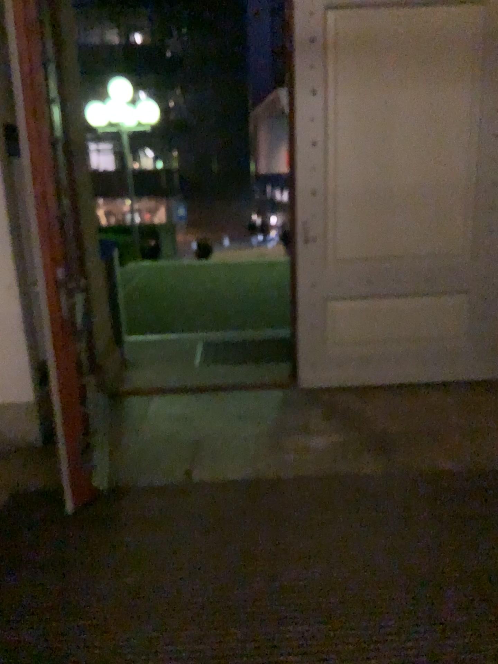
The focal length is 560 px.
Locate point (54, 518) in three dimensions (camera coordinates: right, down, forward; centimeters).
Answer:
(-89, 90, 260)

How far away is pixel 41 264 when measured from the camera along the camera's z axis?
2385mm

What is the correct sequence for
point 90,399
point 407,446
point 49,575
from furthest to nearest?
point 90,399 → point 407,446 → point 49,575

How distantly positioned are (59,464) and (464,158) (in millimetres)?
3069

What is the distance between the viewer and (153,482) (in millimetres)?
2879

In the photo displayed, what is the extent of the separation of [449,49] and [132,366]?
10.6 feet

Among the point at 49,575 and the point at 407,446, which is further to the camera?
the point at 407,446

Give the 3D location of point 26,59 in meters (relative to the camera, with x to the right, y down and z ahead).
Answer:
(-0.87, -1.04, 2.21)

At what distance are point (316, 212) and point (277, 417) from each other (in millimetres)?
1376

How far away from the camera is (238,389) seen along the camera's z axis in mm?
4109

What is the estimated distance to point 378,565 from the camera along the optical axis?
2230 mm

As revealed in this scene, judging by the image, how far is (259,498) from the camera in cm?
272

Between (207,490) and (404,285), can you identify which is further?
(404,285)

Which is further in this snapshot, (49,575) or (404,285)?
(404,285)

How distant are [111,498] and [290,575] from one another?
1.01 meters

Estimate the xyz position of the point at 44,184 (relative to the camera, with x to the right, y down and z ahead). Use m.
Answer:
(-0.84, -0.58, 2.32)

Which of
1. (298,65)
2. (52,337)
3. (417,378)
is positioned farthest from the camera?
(417,378)

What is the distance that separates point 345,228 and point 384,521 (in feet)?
6.54

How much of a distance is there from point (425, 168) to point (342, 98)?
708mm

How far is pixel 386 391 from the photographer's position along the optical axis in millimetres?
3951

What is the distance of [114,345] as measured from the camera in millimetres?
4441

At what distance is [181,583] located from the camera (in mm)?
2168

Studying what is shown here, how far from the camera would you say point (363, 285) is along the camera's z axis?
388 cm
